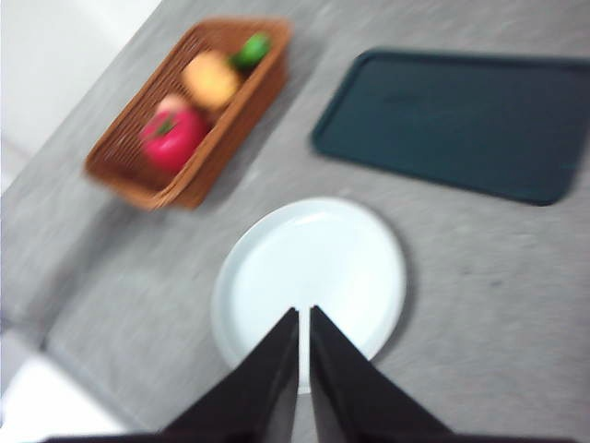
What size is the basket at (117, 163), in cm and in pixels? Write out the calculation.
Physical size ≈ 28.2 cm
Opposite edges: (129, 200), (257, 18)
Apparent size = sqrt((257 - 129)^2 + (200 - 18)^2) = 223 px
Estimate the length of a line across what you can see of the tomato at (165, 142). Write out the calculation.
Physical size ≈ 7.9 cm
Opposite edges: (152, 161), (191, 109)
Apparent size = sqrt((191 - 152)^2 + (161 - 109)^2) = 65 px
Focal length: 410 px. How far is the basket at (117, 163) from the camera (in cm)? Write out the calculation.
Distance from the camera = focal length * physical size / apparent size = 410 * 28.2 / 223 = 51.8 cm
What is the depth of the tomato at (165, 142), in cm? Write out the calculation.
Distance from the camera = focal length * physical size / apparent size = 410 * 7.9 / 65 = 49.8 cm
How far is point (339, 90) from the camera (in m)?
0.504
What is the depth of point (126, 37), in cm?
83.6
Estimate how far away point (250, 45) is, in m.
0.512
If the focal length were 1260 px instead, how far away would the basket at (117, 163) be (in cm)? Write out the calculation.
Distance from the camera = focal length * physical size / apparent size = 1260 * 28.2 / 223 = 159.3 cm
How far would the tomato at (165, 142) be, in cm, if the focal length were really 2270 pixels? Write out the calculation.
Distance from the camera = focal length * physical size / apparent size = 2270 * 7.9 / 65 = 275.9 cm
